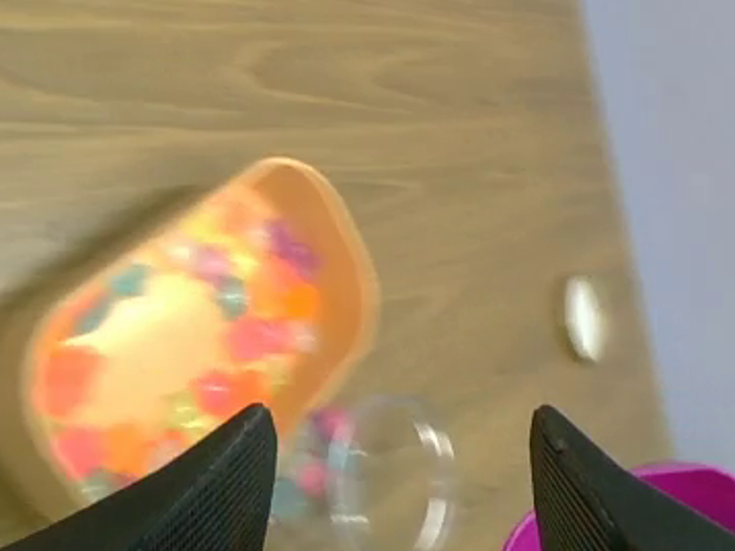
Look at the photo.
Pixel (35, 227) lies at roughly 31.8cm from the camera.
From the lens, pixel (93, 258) is about 33.5cm away.
The straight-line distance between pixel (35, 227) and pixel (430, 416) is 27.5cm.
From pixel (269, 284) to pixel (565, 455) it is 30.2cm.
In camera coordinates, pixel (120, 465) has a depth of 32.0cm.
In this image, the depth of pixel (467, 225) is roughly 58.9cm.
